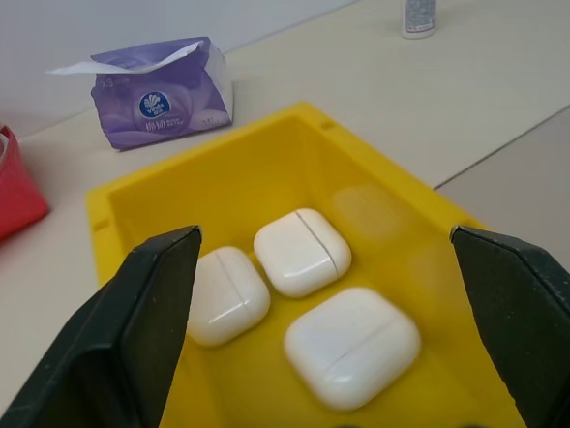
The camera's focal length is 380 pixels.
Checking the spot at pixel <380, 309> against the spot at pixel <527, 161>, the one with less depth is the spot at pixel <380, 309>.
Checking the spot at pixel <389, 332> against the spot at pixel <531, 375>, the one with less depth is the spot at pixel <531, 375>.
Checking the spot at pixel <251, 335> against the spot at pixel <97, 151>, the one with less depth is the spot at pixel <251, 335>.
From where the picture was taken, the spot at pixel <285, 157> is about 218 mm away.
Taking depth into account, the spot at pixel <527, 161> and the spot at pixel <531, 375> are 227 mm apart.
The straight-line distance between the spot at pixel <389, 332> and the spot at pixel <285, 157> is 111 mm.
